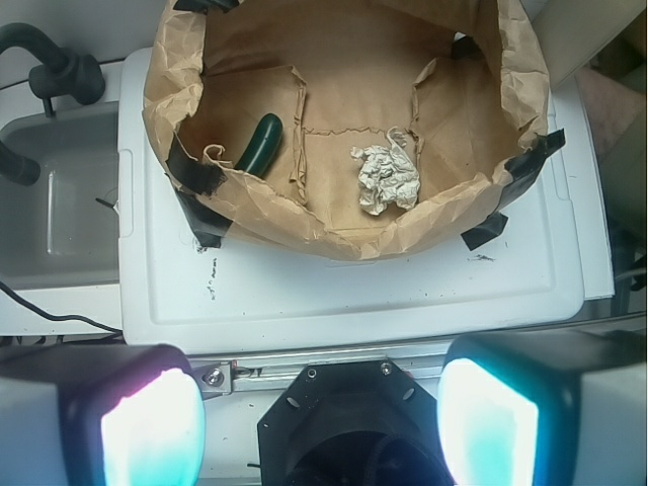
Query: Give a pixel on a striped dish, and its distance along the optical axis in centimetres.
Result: I can't tell, because I don't see any striped dish.
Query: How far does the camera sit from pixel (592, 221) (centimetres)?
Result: The camera is 29.4 centimeters from pixel (592, 221).
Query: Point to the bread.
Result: I can't spot any bread.
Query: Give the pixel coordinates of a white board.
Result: (354, 294)
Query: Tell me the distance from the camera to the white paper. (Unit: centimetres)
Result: Approximately 26.8 centimeters.
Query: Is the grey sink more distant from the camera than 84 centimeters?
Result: No
